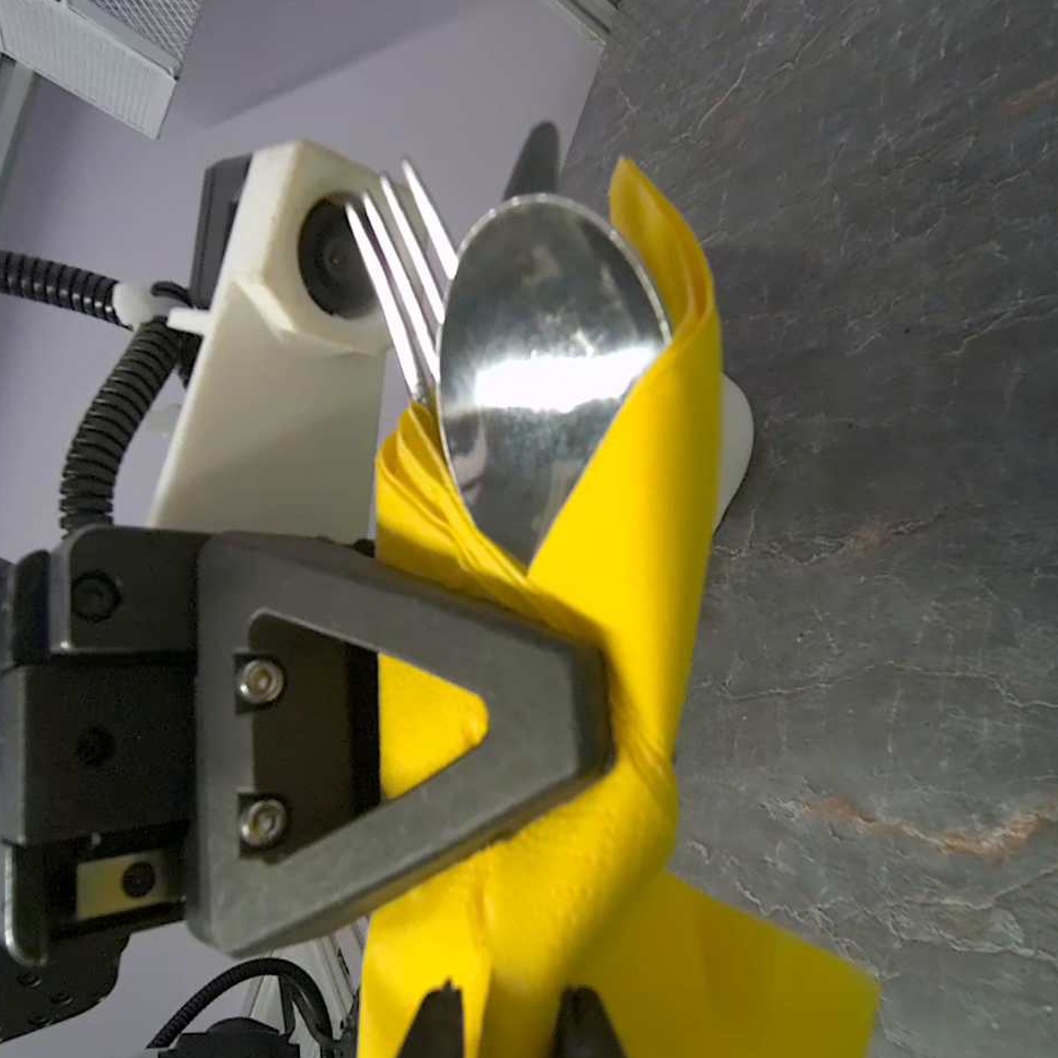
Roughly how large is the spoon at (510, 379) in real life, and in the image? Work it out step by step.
True size ≈ 3.7 cm
Endpoints: (452, 473), (608, 224)
Size in the image = √((608 - 452)² + (473 - 224)²) = 294 px
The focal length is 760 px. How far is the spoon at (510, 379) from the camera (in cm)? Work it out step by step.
Depth = focal length × true size / size in the image = 760 × 3.7 / 294 = 9.6 cm
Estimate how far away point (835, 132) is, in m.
0.378
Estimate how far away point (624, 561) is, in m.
0.089
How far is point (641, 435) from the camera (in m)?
0.087
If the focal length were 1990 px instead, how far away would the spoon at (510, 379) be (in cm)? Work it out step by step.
Depth = focal length × true size / size in the image = 1990 × 3.7 / 294 = 25.0 cm
